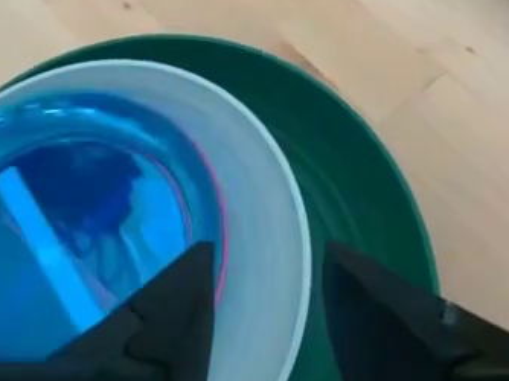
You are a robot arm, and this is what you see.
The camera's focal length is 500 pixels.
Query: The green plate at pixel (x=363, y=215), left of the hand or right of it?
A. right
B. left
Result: A
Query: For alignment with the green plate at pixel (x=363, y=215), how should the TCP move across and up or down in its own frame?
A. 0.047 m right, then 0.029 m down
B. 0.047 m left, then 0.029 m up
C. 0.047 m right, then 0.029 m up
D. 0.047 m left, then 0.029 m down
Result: A
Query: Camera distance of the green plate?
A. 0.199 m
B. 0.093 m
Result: A
